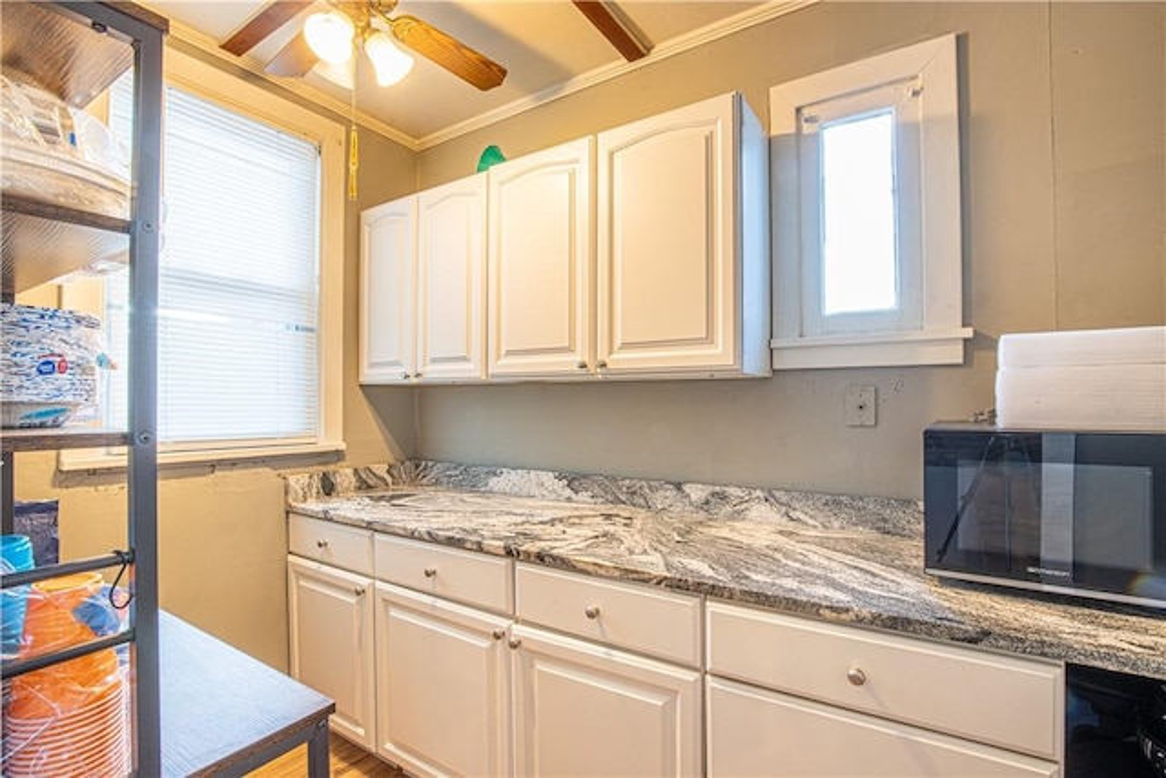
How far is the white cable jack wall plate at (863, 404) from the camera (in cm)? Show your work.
Edges: (861, 385), (861, 427)
Physical size ≈ 12.4 cm
Size in pixels = 427 − 385 = 42 px
Focal length ≈ 570 px
Depth = focal length × physical size / size in pixels = 570 × 12.4 / 42 = 168.3 cm
